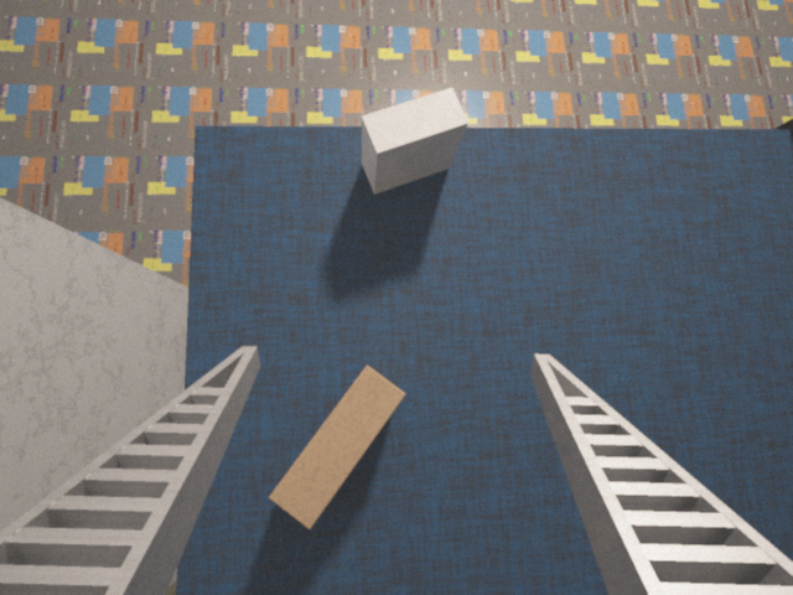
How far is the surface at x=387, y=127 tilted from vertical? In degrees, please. 90 deg.
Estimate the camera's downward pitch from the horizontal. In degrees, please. 79 deg.
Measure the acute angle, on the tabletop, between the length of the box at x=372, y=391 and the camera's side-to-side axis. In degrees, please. 54 deg.
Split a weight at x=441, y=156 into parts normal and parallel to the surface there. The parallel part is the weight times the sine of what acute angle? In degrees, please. 90 deg.
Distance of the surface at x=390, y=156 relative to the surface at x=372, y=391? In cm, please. 21.0 cm.
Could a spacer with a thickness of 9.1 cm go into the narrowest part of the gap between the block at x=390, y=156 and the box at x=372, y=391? Yes.
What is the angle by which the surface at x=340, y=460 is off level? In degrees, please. 0 deg.
